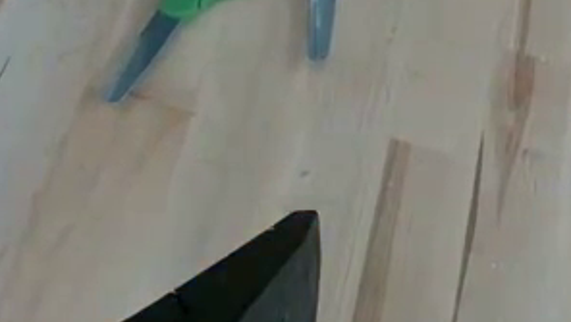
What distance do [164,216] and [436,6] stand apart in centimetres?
16.4

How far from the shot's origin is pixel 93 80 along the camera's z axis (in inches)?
11.30

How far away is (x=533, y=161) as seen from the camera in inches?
11.45

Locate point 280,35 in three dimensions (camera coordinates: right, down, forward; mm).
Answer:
(-1, -59, 299)

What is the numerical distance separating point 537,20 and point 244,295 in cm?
28.7

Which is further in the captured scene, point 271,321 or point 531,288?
point 531,288

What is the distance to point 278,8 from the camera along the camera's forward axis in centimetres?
30.2

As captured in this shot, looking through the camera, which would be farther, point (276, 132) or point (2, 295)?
point (276, 132)

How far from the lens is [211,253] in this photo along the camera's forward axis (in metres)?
0.270

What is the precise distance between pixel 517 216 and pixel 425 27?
0.340ft

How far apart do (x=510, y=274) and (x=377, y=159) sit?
3.17 inches

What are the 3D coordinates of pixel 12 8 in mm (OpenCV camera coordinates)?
(-115, -66, 293)

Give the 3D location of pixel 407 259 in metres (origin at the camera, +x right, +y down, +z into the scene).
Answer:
(0.054, 0.043, 0.275)

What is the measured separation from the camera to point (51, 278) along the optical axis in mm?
265

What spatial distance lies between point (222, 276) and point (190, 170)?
200 millimetres

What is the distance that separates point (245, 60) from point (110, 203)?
84mm

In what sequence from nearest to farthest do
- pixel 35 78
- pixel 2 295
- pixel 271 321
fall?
pixel 271 321
pixel 2 295
pixel 35 78

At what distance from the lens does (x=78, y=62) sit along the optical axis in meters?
0.289

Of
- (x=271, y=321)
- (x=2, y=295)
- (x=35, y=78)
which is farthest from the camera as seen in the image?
(x=35, y=78)

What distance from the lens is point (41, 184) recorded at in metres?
0.274

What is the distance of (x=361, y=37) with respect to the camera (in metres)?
0.302

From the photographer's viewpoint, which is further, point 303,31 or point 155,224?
point 303,31

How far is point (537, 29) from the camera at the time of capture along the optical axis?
1.018 ft
